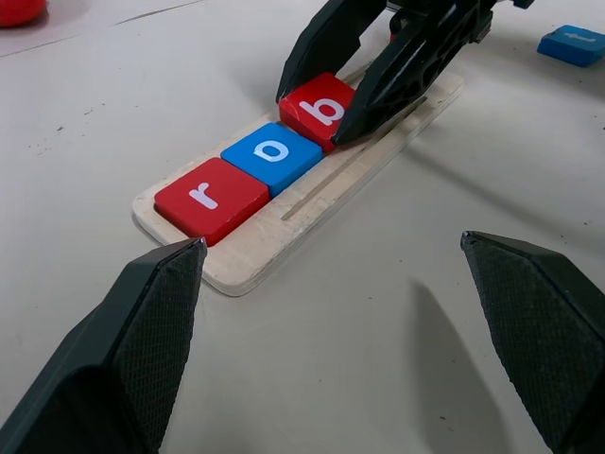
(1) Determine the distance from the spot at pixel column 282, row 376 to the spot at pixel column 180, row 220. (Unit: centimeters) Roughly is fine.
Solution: 6 cm.
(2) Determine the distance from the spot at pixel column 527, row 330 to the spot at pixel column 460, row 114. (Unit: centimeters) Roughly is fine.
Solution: 14 cm.
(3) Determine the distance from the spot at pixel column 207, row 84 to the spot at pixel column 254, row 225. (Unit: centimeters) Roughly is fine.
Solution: 12 cm.
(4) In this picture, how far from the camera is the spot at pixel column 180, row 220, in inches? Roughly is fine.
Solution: 5 in.
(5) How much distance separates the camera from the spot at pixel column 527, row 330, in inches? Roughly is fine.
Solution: 3 in.
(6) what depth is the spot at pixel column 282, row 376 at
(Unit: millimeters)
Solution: 102 mm.
